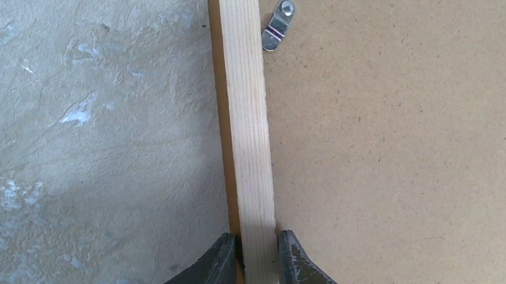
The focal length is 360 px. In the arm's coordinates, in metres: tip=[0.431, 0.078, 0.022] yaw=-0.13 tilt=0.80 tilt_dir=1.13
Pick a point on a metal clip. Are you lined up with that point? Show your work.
Metal clip: pixel (279, 24)
Going straight down, the gripper lands at: (259, 240)
Error right in the image ≈ 0.009 m
Error up in the image ≈ 0.088 m
Image right, in the arm's axes = (cos(yaw), sin(yaw)) = (cos(-0.13), sin(-0.13)) = (0.992, -0.130)
Image up, in the arm's axes = (-sin(yaw), cos(yaw)) = (0.130, 0.992)
Move = error right × image right + error up × image up = 0.009 × (0.992, -0.130) + 0.088 × (0.130, 0.992) = (0.020, 0.086) m
New position = tip + move = (0.431, 0.078) + (0.020, 0.086) = (0.451, 0.164) m
Length of the move = √(0.020² + 0.086²) = 0.088 m
Lined up (within 0.02 m)? 0.088 ≥ 0.02, so no
